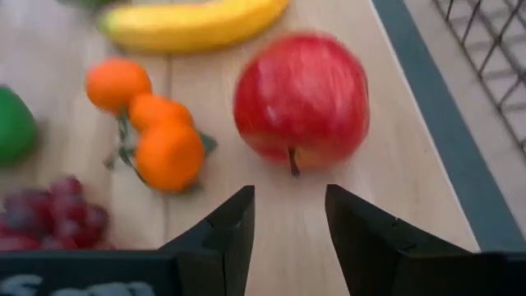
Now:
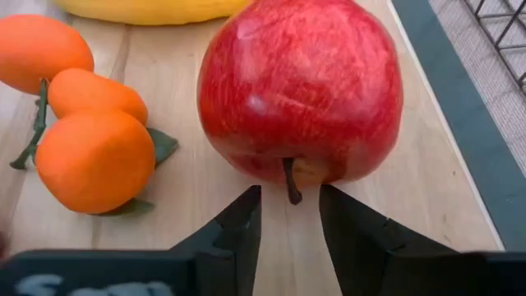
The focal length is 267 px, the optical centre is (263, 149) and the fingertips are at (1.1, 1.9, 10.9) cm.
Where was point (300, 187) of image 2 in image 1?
[299, 166]
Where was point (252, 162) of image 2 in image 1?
[271, 149]
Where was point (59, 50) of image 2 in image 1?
[132, 82]
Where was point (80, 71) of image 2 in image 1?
[148, 95]
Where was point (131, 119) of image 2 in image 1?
[186, 127]
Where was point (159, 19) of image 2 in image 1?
[192, 46]
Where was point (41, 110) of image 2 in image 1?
[121, 122]
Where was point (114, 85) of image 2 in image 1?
[172, 102]
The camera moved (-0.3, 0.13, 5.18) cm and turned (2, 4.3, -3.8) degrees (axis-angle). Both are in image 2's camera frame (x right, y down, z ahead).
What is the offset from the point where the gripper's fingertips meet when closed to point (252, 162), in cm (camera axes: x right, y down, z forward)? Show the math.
Match in image 1: (271, 149)
Lens distortion: small
With the camera's turn undone = (271, 149) rotated by (-2, -4.3, 3.8) degrees = (251, 158)
Disparity in y = 158 − 162 = -4 px, too small to triangulate
Depth ≈ 10.1 cm
Right of the camera = (x − centre x) × depth ÷ focal length = (252 − 263) × 10.1 ÷ 267 = -0.4 cm
Down from the camera = (y − centre y) × depth ÷ focal length = (162 − 149) × 10.1 ÷ 267 = 0.5 cm
From the fingertips = (right, down, depth) − fingertips = (-0.4, 0.5, 10.1) − (1.1, 1.9, 10.9) = (-1.5, -1.4, -0.8) cm
Between the fingers? maybe
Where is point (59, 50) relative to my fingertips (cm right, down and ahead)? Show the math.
Match in image 1: (132, 82)
Lens distortion: small
With the camera's turn undone = (132, 82) rotated by (-2, -4.3, 3.8) degrees = (112, 80)
Disparity in x = 112 − 59 = 53 px
Pixels from centre = 112 − 263 = -151 px
Depth = (focal length × move right − pixels from centre × move ahead) ÷ disparity = (267 × (-0.3) − (-151) × 5.18) ÷ 53 = (-80.1 − (-782.18)) ÷ 53 = 702.08 ÷ 53 = 13.2 cm
Right of the camera ≈ -10.2 cm
Down from the camera ≈ -5.0 cm
From the fingertips = (right, down, depth) − fingertips = (-10.2, -5.0, 13.2) − (1.1, 1.9, 10.9) = (-11.3, -6.9, 2.3) cm
Between the fingers? no
